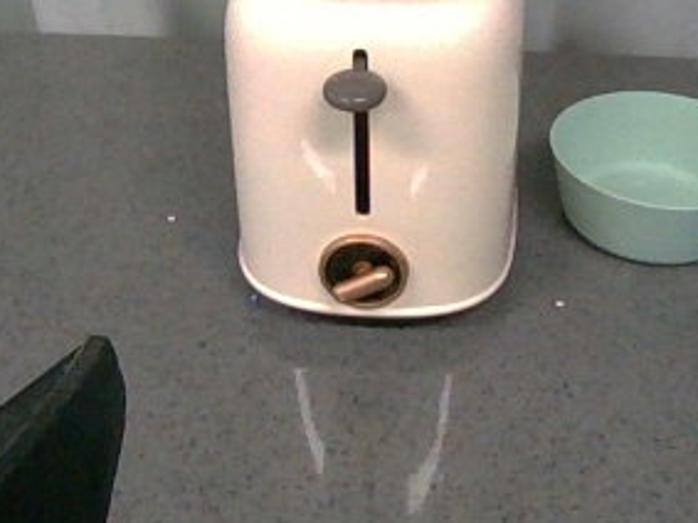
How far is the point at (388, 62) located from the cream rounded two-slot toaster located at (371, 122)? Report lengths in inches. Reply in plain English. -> Best guess: 1.0 inches.
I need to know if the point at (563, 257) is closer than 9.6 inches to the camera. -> no
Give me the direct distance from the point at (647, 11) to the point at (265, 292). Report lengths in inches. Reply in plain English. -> approx 15.5 inches
